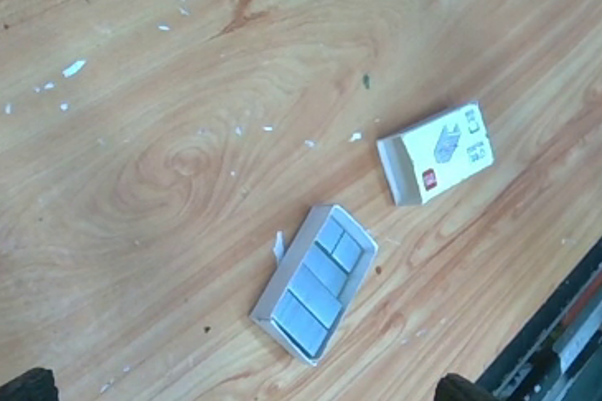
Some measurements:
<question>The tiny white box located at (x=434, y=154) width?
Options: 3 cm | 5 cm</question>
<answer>3 cm</answer>
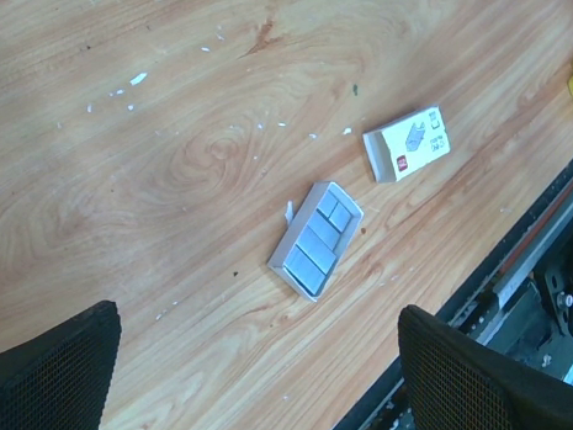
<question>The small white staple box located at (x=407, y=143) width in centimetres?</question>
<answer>3 cm</answer>
